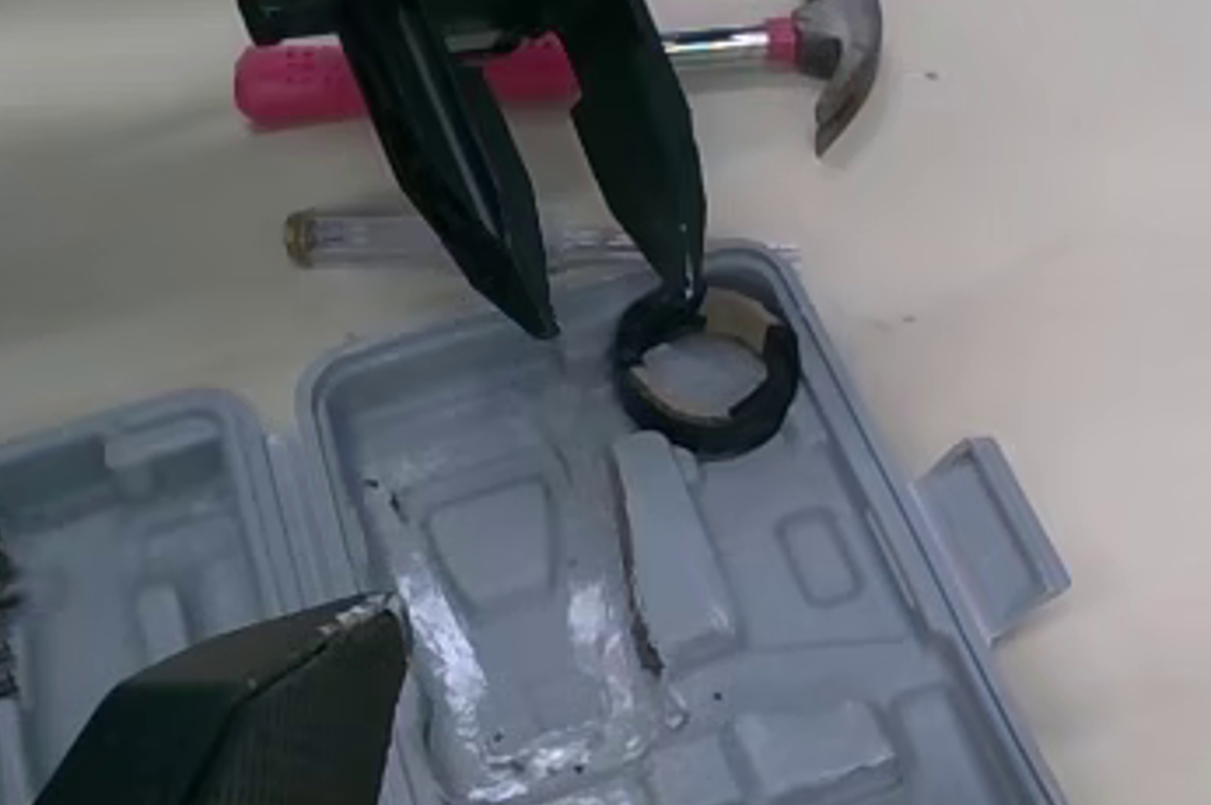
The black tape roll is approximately 42 millimetres in width.
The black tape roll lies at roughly 330 millimetres from the camera.
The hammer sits 378 millimetres from the camera.
